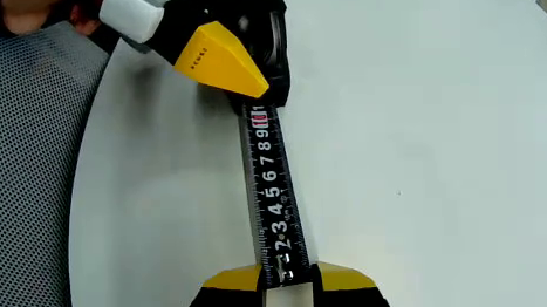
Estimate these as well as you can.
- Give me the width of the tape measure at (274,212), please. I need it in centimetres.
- About 2.3 centimetres.
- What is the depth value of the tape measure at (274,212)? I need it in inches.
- Maybe 4.7 inches.
